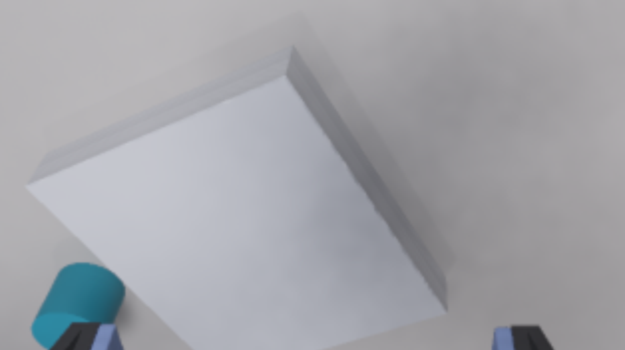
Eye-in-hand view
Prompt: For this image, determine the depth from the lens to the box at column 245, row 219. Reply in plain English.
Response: It's 33.4 cm away.

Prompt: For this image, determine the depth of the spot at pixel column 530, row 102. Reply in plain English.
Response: It's 30.5 cm away.

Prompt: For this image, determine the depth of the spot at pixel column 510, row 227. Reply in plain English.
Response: It's 35.3 cm away.

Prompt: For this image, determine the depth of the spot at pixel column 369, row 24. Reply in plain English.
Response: It's 29.0 cm away.

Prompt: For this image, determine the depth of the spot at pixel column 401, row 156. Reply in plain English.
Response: It's 33.2 cm away.

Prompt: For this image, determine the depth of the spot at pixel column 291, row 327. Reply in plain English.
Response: It's 38.0 cm away.

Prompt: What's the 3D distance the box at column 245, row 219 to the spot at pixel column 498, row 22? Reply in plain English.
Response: I get 13.9 cm.

